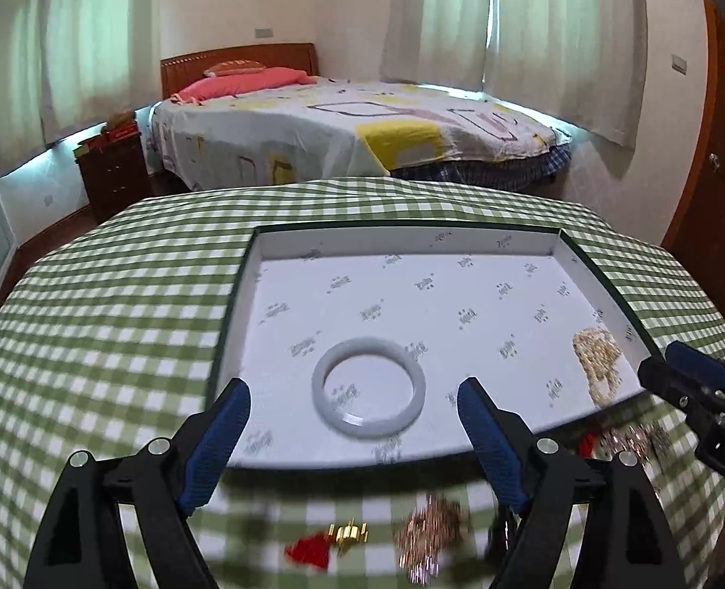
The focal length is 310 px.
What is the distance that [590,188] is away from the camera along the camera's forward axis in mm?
1279

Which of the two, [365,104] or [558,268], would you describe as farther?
[365,104]

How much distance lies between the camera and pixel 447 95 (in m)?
1.41

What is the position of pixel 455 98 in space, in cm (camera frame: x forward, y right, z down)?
(133.4, 48.9, -102.0)

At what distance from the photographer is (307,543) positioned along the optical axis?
0.11m

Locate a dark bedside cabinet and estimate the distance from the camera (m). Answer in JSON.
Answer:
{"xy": [112, 172], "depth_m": 1.340}

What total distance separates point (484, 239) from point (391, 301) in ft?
0.43

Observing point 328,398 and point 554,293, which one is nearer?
point 328,398

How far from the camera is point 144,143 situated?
1620mm

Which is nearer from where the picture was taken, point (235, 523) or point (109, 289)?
point (235, 523)

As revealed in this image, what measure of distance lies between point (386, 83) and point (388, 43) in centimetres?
31.9

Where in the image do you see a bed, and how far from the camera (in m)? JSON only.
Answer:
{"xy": [355, 126], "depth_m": 0.479}

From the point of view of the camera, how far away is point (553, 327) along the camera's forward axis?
23.3 cm

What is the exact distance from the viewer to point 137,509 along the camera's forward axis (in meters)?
0.04

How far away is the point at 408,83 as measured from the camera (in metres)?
1.70

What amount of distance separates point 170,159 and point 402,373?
69.50 inches

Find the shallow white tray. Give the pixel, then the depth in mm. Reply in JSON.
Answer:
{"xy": [405, 241], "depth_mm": 294}

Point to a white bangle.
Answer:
(369,388)

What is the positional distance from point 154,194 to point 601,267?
7.440 ft

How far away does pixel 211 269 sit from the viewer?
0.28 meters

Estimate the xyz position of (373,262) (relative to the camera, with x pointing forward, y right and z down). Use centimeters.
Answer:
(28.7, 1.0, -3.0)
